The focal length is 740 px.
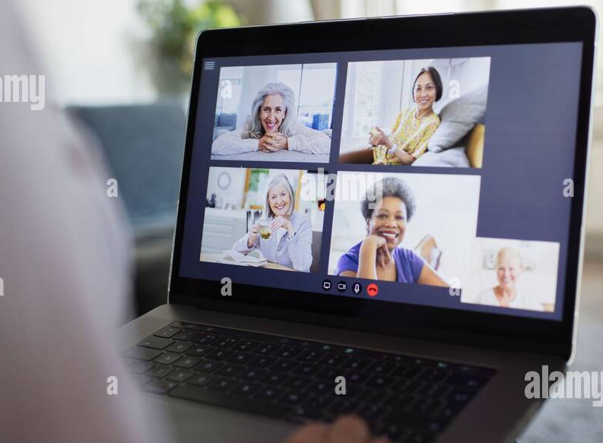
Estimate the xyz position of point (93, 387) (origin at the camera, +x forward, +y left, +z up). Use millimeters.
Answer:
(263, 72, -58)

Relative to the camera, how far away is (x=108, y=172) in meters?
2.35

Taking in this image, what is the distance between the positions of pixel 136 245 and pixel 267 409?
1.64 metres

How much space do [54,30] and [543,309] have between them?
2.40m

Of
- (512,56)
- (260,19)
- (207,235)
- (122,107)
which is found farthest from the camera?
(260,19)

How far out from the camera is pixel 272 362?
63 centimetres

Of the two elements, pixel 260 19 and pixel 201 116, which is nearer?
pixel 201 116

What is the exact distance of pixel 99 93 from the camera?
288 cm

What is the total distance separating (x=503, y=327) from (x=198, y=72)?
43 cm

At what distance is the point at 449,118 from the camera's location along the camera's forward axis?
2.18 ft

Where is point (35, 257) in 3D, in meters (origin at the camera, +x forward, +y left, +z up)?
(0.25, 0.09, -0.01)

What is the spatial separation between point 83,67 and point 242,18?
92cm

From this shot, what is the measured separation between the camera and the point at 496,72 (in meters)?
0.65

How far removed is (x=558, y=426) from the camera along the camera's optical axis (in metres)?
1.94

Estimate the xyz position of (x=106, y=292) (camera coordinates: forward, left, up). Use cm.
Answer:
(28, 7, -3)

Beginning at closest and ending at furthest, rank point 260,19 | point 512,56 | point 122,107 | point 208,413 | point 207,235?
point 208,413
point 512,56
point 207,235
point 122,107
point 260,19

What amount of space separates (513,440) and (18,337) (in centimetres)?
34

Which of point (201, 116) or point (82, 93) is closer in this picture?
point (201, 116)

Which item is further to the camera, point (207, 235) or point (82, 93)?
point (82, 93)

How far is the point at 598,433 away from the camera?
6.14ft

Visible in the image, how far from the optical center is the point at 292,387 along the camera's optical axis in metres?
0.57

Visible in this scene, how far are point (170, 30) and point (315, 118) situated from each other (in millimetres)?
2468

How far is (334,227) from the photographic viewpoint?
0.71 metres
